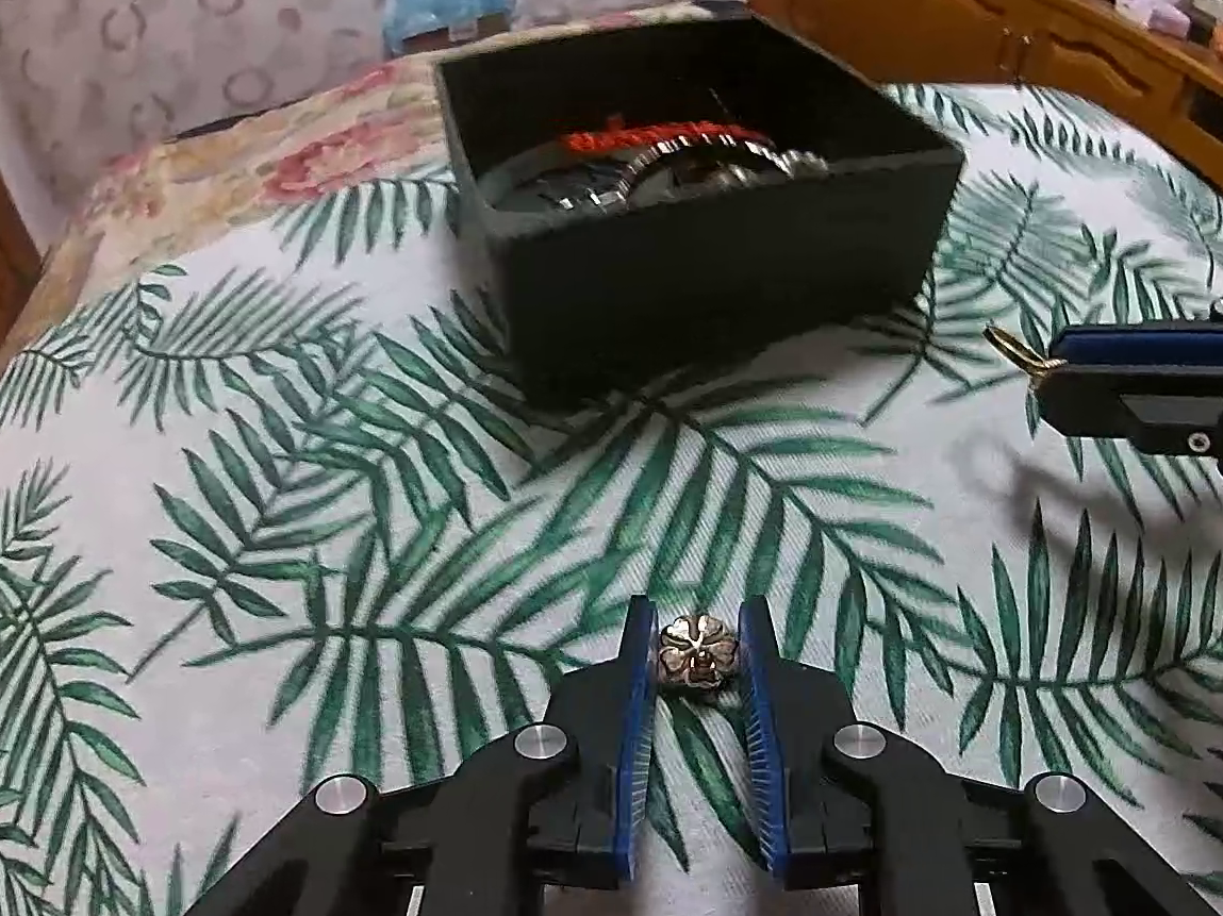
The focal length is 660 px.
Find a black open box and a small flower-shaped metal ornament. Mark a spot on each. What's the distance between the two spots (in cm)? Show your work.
Black open box: at (701, 210), depth ≈ 13.7 cm
Small flower-shaped metal ornament: at (696, 653), depth ≈ 13.0 cm
Offset in the image plane ≈ 9.4 cm
Depth offset = 13.7 − 13.0 = 0.7 cm
Straight-line distance = √(offset in the image plane² + depth offset²) = √(9.4² + 0.7²) = 9.4 cm
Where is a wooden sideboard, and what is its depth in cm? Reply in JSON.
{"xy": [1074, 39], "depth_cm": 94.8}
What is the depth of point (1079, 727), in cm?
12.3
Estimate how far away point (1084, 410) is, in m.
0.132
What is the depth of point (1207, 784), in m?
0.111
